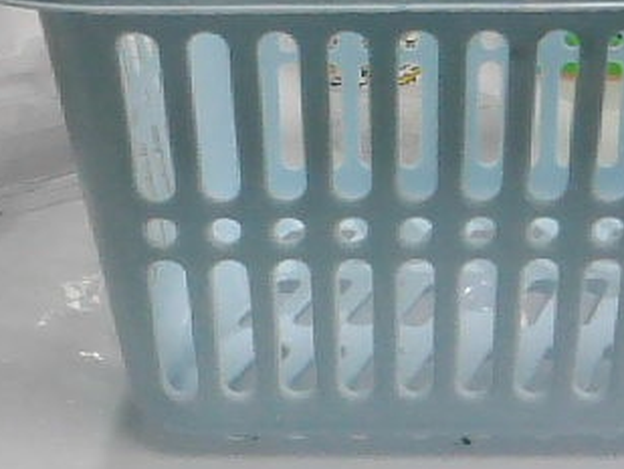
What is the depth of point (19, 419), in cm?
35.8
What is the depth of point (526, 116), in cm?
27.8
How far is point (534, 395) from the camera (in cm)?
32.4
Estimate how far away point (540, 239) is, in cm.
29.7
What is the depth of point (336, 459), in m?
0.340
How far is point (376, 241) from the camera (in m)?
0.298
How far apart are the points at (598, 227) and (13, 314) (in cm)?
26.0
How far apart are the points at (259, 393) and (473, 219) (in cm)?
9.5
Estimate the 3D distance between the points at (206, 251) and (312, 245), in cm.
3.2
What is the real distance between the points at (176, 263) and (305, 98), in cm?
6.8
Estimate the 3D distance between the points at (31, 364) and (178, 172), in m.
0.151
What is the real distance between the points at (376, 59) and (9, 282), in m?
0.255
